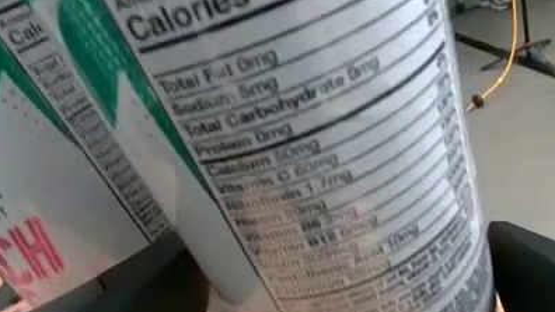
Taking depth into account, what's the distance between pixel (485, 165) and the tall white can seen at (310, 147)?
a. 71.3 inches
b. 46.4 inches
a. 71.3 inches
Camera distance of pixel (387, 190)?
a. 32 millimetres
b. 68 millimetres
b. 68 millimetres
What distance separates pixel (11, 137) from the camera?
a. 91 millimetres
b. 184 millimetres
a. 91 millimetres
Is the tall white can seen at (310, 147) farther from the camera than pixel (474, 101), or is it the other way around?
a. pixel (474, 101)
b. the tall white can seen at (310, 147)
a. pixel (474, 101)
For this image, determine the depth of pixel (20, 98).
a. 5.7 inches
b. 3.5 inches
b. 3.5 inches
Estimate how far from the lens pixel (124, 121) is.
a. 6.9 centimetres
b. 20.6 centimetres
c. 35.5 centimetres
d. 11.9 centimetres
a. 6.9 centimetres
